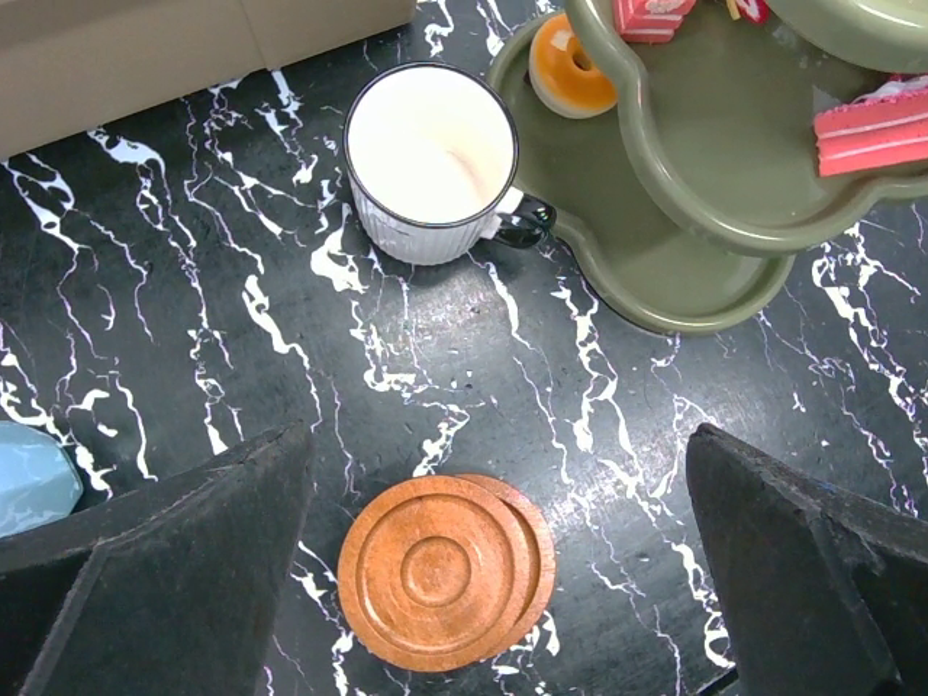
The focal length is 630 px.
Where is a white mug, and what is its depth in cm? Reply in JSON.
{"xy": [431, 141], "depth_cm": 31.9}
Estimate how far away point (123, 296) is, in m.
0.373
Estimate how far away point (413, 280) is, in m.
0.405
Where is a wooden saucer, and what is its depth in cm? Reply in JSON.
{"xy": [435, 557], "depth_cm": 36.2}
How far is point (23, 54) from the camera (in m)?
0.284
